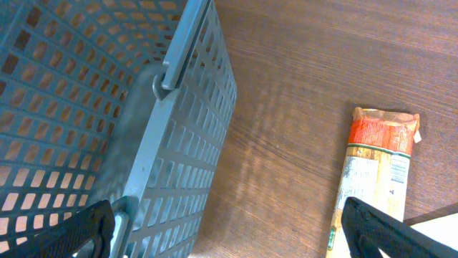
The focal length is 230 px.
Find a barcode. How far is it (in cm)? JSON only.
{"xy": [399, 161], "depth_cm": 32.9}
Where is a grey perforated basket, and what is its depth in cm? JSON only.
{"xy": [101, 142], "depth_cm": 44.9}
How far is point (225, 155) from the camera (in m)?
0.438
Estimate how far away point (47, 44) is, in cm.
31.7
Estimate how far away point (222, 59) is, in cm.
29.9
